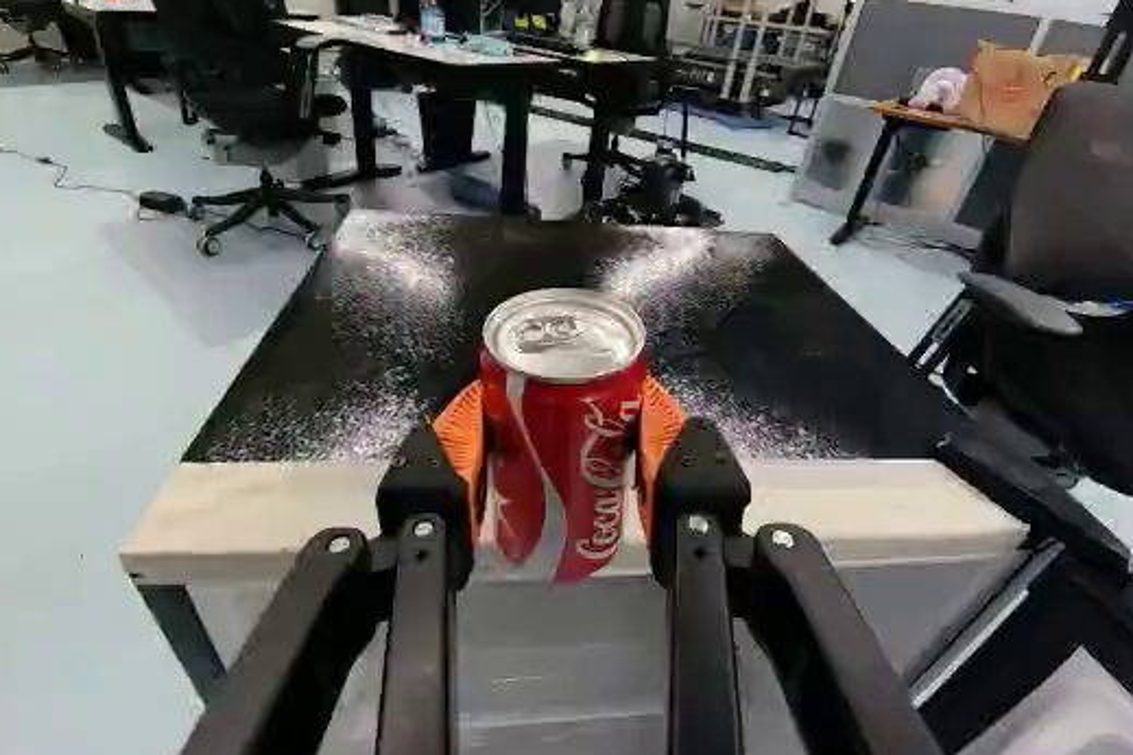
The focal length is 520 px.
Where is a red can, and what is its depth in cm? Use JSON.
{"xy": [564, 348], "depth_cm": 17.2}
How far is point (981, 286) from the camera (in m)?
1.009
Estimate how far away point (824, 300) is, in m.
0.476
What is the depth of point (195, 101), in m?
1.802
